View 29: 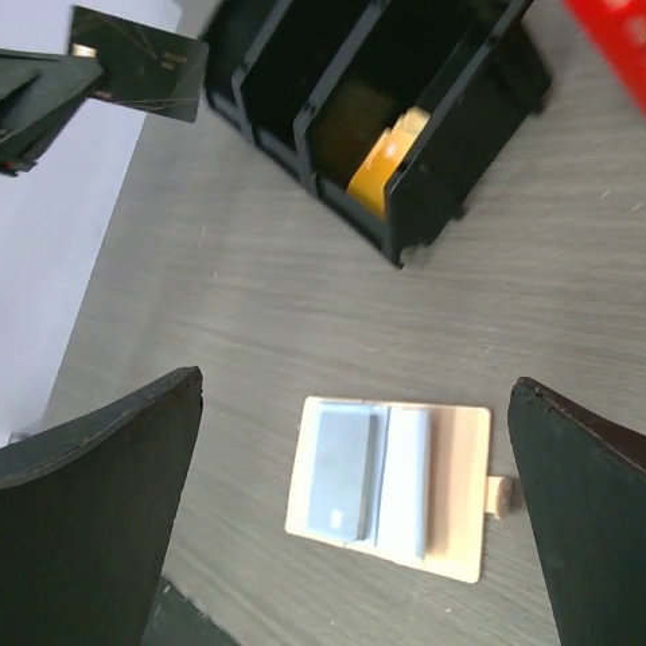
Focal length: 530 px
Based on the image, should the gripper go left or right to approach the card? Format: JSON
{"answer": "left"}

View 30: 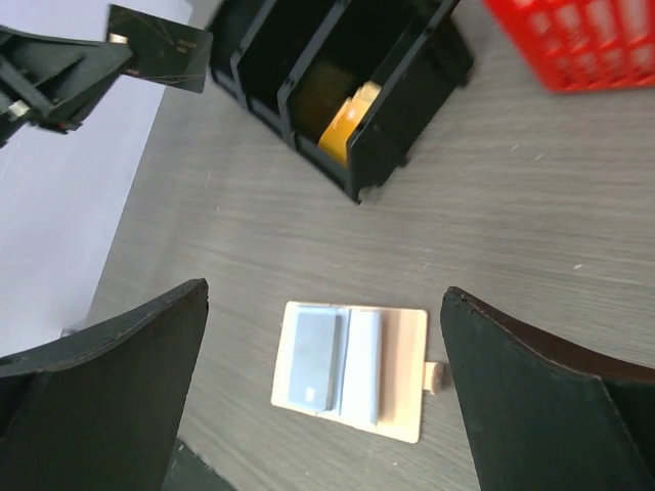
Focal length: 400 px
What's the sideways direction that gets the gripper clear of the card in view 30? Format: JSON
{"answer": "right"}

